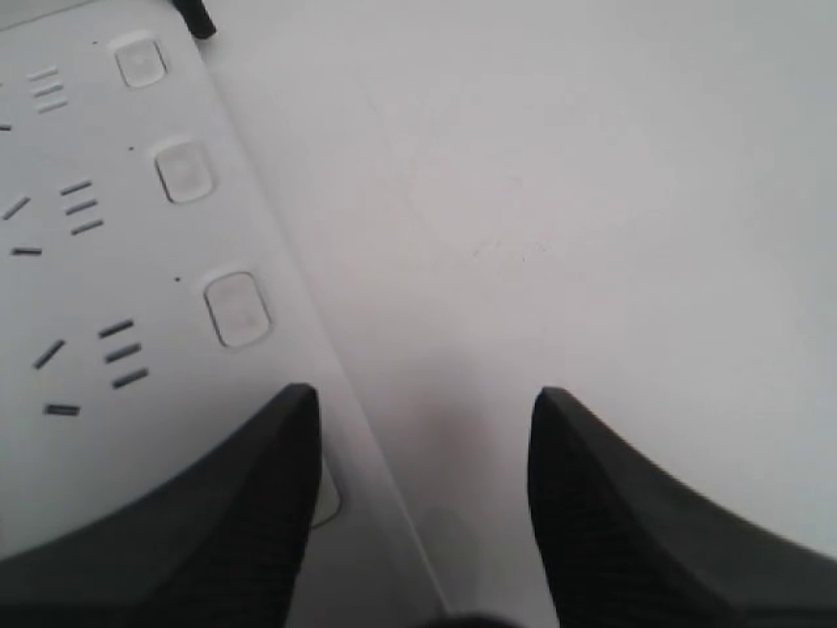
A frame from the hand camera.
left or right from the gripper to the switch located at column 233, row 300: Left
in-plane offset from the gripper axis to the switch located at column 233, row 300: Left 4 centimetres / up 2 centimetres
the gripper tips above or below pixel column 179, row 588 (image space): Above
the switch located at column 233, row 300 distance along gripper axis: 3 centimetres
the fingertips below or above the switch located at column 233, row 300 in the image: Below
